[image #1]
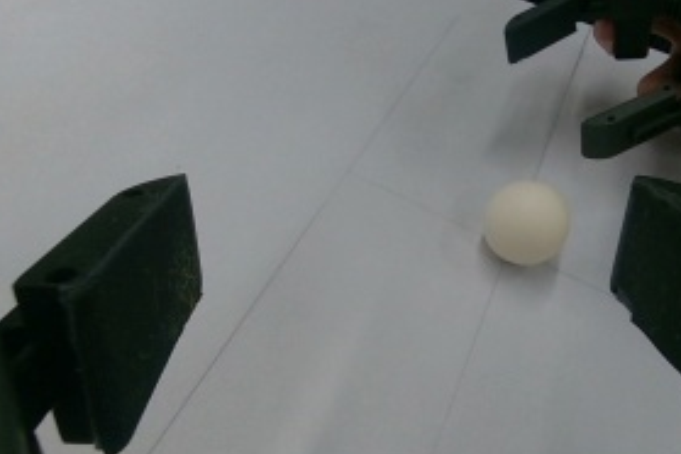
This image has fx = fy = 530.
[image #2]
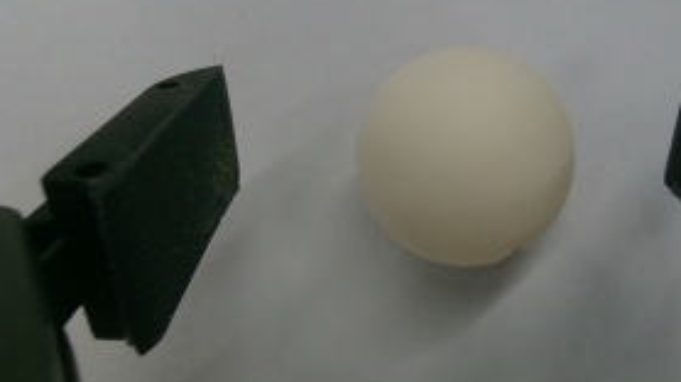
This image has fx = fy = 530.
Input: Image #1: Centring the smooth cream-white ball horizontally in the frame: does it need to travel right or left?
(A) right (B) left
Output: B
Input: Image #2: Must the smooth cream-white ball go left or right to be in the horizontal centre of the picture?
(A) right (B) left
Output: B
